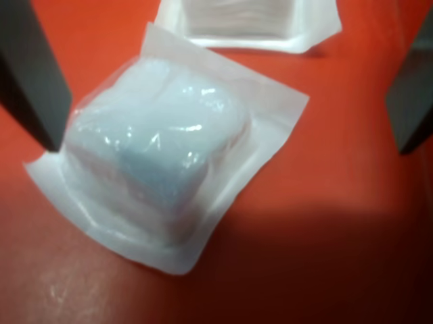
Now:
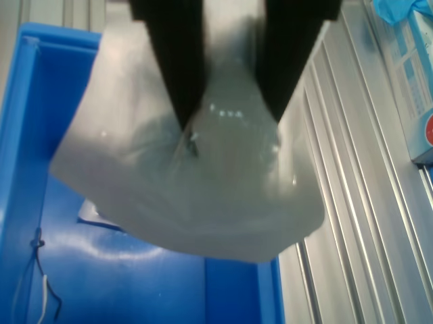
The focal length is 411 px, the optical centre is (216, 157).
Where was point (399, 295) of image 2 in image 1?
out of view
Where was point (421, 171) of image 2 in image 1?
out of view
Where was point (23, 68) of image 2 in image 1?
out of view
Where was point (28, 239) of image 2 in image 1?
out of view
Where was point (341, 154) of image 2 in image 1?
out of view
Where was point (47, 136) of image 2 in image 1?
out of view
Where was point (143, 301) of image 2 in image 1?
out of view
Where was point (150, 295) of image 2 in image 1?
out of view
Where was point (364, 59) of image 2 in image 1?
out of view
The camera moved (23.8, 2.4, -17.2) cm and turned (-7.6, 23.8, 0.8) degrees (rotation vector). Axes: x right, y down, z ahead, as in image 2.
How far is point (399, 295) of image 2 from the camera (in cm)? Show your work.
Match in image 1: out of view, so can't triangulate
Depth by eye ≈ 37.8 cm
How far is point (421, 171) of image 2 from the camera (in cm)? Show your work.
Match in image 1: out of view, so can't triangulate
Depth by eye ≈ 45.1 cm
